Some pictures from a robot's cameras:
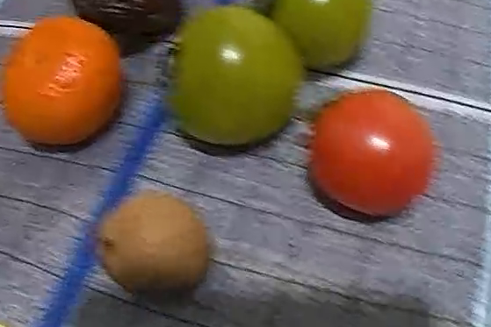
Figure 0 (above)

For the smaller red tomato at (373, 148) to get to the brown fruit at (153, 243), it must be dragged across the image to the left.
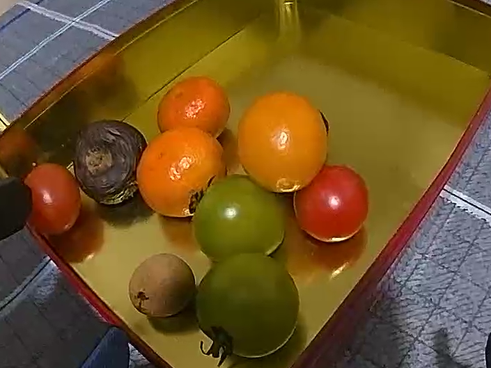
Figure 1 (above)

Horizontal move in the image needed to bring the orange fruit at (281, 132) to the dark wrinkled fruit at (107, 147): left.
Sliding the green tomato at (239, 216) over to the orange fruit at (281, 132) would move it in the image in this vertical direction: up.
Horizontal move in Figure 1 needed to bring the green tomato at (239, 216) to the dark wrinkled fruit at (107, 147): left.
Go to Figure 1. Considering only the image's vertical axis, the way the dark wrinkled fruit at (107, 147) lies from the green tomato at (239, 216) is up.
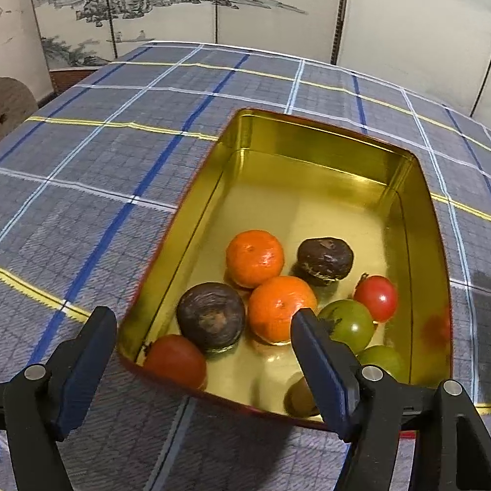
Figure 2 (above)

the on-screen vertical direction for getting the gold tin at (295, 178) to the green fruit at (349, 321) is down
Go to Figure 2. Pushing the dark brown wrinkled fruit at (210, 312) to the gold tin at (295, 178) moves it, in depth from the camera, farther
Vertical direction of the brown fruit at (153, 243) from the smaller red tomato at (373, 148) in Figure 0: down
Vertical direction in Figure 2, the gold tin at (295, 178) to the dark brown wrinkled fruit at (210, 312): down.
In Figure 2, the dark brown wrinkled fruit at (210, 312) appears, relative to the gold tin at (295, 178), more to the left.
